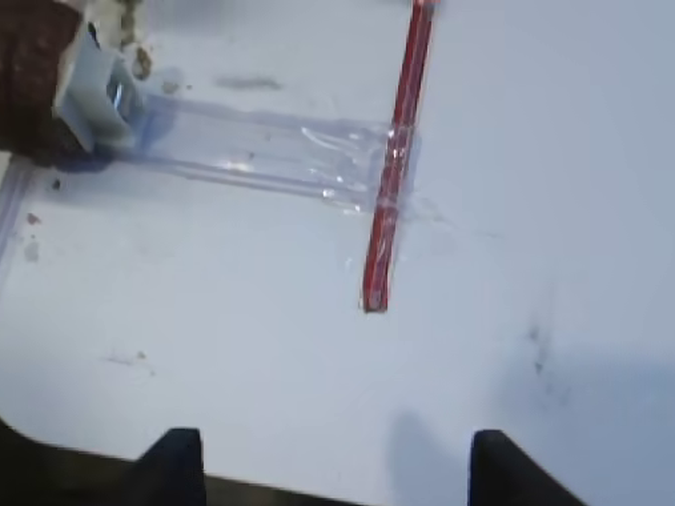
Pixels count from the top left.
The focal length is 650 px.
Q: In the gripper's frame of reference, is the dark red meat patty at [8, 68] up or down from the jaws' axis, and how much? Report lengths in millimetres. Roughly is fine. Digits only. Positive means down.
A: -64
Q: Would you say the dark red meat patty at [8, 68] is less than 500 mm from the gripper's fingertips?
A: yes
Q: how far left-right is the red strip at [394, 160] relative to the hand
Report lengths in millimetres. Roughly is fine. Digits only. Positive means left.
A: -27
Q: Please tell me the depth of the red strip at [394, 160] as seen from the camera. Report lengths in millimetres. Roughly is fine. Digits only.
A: 294
